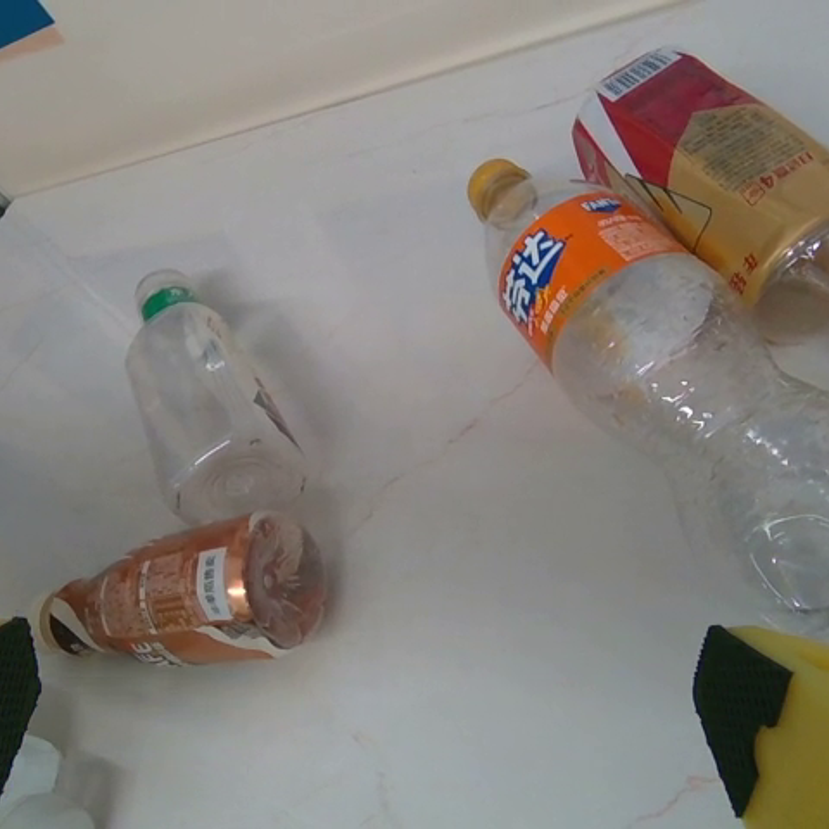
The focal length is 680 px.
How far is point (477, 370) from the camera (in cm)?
34.0
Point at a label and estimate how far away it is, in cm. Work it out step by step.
Pixel: (591, 234)
Edges: (511, 321), (638, 211)
Size in pixels = sqrt((638 - 511)^2 + (321 - 211)^2) = 168 px
Physical size ≈ 6.5 cm
Distance from the camera = focal length * physical size / size in pixels = 680 * 6.5 / 168 = 26.3 cm
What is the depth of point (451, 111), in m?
0.47
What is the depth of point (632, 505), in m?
0.27
